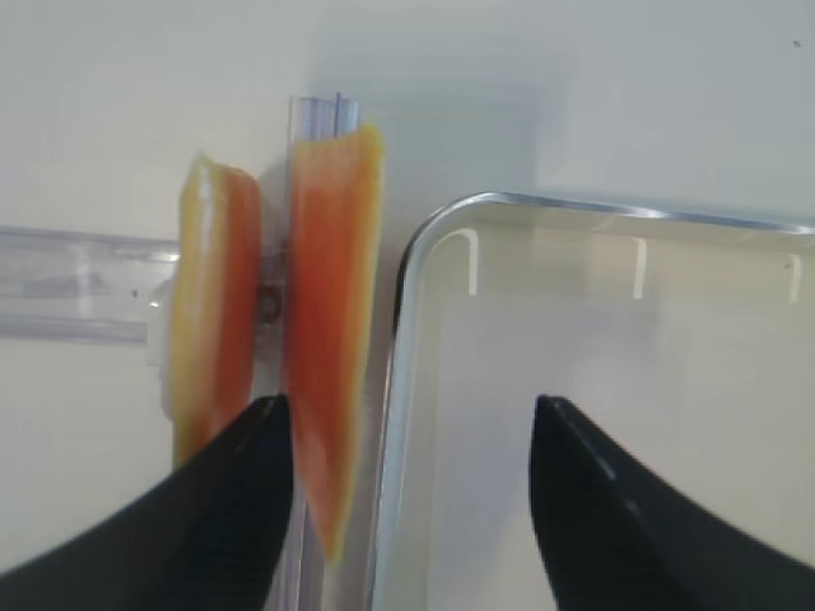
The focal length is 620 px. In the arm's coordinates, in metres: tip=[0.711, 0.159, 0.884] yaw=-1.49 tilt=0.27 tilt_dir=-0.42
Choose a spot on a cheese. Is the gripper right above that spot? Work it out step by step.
Cheese: at (334, 320)
Going straight down, the gripper lands at: (373, 321)
Error right in the image ≈ -0.015 m
Error up in the image ≈ 0.019 m
Image right, in the arm's axes = (cos(yaw), sin(yaw)) = (cos(-1.49), sin(-1.49)) = (0.081, -0.997)
Image up, in the arm's axes = (-sin(yaw), cos(yaw)) = (0.997, 0.081)
Move = error right * image right + error up * image up = -0.015 * (0.081, -0.997) + 0.019 * (0.997, 0.081) = (0.018, 0.016) m
Goal = tip + move = (0.711, 0.159) + (0.018, 0.016) = (0.729, 0.175) m
Distance to move = sqrt(0.018^2 + 0.016^2) = 0.024 m
Lined up (within 0.02 m)? 0.024 >= 0.02, so no
